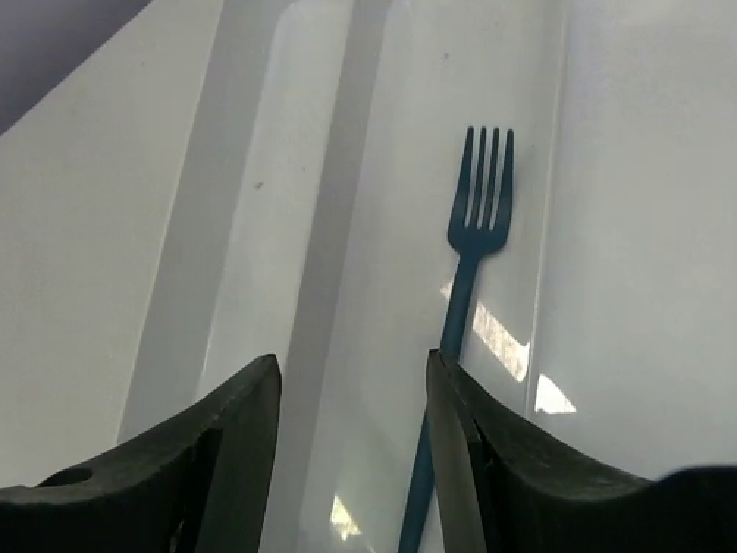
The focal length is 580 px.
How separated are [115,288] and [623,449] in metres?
0.227

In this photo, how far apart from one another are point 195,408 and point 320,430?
0.120 metres

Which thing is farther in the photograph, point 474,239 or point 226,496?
point 474,239

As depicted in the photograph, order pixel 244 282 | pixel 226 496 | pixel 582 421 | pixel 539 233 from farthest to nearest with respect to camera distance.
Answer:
1. pixel 244 282
2. pixel 539 233
3. pixel 582 421
4. pixel 226 496

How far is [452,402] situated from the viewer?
108 mm

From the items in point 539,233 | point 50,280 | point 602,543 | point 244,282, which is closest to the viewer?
point 602,543

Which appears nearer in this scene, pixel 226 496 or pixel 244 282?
pixel 226 496

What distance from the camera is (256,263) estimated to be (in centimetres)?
25.2

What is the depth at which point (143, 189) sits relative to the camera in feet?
0.936

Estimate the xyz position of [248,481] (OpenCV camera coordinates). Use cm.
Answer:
(-2.4, 4.1, 11.4)

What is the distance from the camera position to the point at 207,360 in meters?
0.245

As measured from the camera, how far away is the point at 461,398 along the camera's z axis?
108 mm

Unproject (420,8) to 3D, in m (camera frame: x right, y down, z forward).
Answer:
(0.023, -0.118, 0.258)

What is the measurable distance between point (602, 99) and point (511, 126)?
3.6cm

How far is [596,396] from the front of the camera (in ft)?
0.636

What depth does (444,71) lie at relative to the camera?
246mm

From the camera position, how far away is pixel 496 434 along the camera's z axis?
0.295 ft

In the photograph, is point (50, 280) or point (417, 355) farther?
point (50, 280)

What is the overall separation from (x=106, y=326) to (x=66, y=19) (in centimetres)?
18.5

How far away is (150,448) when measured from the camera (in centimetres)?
8.7

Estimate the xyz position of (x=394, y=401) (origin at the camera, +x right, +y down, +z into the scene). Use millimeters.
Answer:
(9, 46, 214)

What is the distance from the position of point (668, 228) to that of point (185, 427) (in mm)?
177

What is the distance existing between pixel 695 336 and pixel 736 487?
0.180 m
